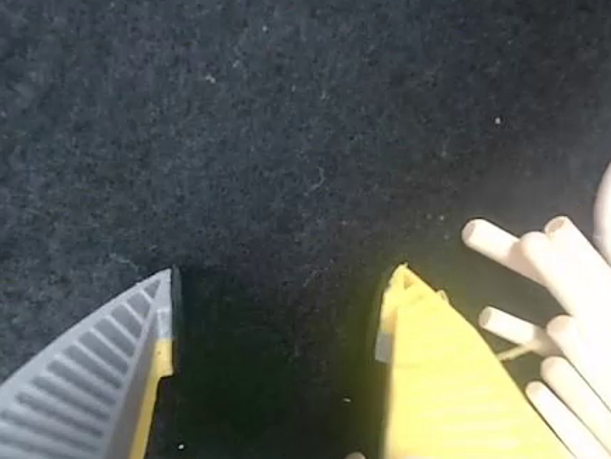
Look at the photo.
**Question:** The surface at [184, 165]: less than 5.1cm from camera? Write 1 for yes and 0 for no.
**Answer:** 0

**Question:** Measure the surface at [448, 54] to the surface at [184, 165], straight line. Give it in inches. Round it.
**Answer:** approx 2in

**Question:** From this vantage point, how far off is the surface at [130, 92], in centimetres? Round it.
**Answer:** Roughly 11cm.

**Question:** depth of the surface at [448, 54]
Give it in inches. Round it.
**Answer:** 5in.

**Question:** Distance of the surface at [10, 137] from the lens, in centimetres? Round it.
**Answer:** About 11cm from the camera.

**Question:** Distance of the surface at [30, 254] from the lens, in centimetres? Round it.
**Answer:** That's 11cm.

